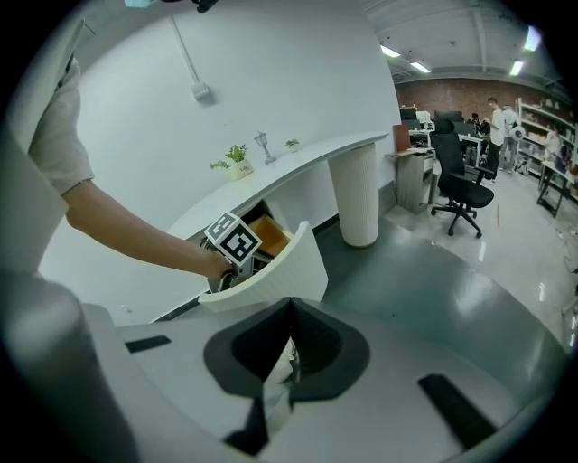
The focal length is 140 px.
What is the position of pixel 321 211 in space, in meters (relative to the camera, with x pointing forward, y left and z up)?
(1.217, -0.276, 0.173)

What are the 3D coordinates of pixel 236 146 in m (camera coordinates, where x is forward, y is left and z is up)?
(0.604, 0.282, 0.424)

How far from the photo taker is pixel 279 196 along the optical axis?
39.19 inches

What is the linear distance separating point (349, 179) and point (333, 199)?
20.26 inches

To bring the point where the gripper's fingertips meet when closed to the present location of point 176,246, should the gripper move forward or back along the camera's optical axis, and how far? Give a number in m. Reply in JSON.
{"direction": "forward", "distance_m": 0.088}

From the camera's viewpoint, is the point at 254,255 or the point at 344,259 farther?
the point at 344,259

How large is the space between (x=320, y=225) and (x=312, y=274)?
103.7 cm

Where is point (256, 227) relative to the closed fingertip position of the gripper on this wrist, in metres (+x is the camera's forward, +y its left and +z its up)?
(0.399, 0.124, 0.063)

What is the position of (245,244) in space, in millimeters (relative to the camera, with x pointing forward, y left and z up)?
(237, 83, -26)

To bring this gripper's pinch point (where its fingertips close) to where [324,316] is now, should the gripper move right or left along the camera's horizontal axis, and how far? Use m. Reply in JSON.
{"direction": "right", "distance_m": 0.027}

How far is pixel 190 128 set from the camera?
1.848 ft

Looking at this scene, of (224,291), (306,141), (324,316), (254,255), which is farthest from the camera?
(306,141)

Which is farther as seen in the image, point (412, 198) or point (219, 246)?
point (412, 198)

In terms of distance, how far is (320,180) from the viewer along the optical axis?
107.6cm

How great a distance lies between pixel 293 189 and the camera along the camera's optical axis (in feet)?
3.330

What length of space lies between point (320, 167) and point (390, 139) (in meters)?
1.073

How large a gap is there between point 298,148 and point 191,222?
709 mm

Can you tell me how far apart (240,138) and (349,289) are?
1165mm

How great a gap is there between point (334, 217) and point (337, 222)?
66mm

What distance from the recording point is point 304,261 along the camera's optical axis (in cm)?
24.7

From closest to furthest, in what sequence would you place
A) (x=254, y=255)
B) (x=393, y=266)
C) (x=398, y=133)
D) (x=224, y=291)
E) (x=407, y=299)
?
(x=224, y=291), (x=254, y=255), (x=407, y=299), (x=393, y=266), (x=398, y=133)

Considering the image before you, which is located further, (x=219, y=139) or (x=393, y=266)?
(x=393, y=266)

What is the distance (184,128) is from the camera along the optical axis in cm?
54.9

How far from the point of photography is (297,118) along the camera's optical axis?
0.780 m

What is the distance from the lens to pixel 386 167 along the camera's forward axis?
52.46 inches

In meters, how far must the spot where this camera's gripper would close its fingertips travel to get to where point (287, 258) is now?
0.105

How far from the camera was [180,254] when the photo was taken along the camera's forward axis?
0.196m
